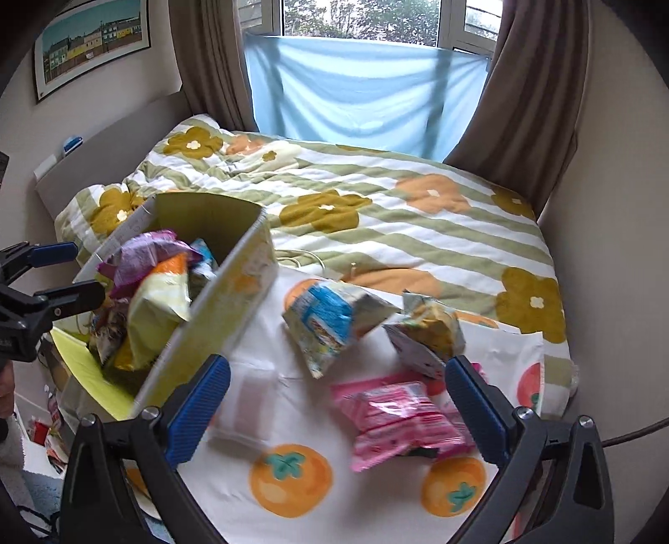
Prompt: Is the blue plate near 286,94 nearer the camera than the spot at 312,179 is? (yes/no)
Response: Blue plate not visible

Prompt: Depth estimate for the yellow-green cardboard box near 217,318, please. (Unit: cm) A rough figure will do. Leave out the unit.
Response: 29

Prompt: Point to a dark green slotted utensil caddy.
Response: Dark green slotted utensil caddy not found

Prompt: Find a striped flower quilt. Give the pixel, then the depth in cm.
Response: 376,209, 91cm

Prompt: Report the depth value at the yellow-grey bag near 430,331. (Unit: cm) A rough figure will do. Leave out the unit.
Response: 30

